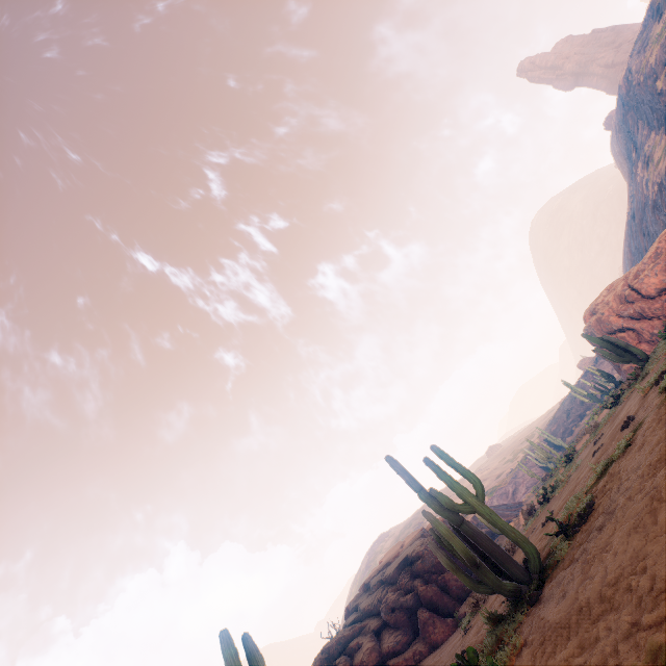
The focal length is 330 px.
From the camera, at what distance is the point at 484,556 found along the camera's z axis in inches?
293

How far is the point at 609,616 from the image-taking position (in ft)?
9.84

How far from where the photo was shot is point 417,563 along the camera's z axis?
55.2 ft

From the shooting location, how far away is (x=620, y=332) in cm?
2423

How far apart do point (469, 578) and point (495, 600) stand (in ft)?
13.9

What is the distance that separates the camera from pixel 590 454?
42.4 feet

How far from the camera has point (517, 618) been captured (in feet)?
19.2

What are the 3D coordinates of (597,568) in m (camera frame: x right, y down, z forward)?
(3.20, 2.85, 4.03)

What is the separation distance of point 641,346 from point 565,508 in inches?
835

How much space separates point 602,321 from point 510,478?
138 feet

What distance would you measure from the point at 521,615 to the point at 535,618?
39.4 inches

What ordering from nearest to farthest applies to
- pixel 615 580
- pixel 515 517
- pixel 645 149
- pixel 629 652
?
pixel 629 652
pixel 615 580
pixel 515 517
pixel 645 149

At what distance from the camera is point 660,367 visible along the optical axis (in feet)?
35.7

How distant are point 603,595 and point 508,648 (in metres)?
2.38

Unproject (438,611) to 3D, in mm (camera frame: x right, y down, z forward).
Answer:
(4711, 12415, 14852)

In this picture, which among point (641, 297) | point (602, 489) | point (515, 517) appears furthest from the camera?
point (515, 517)

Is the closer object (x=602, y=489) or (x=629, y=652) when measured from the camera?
(x=629, y=652)

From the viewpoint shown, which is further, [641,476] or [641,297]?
[641,297]

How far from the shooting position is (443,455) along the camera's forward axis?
811cm

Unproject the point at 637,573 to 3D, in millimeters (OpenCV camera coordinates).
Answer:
(2815, 2228, 3080)

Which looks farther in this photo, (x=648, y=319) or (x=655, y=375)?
(x=648, y=319)

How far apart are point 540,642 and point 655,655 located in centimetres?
285

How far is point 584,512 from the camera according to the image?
6.91 m
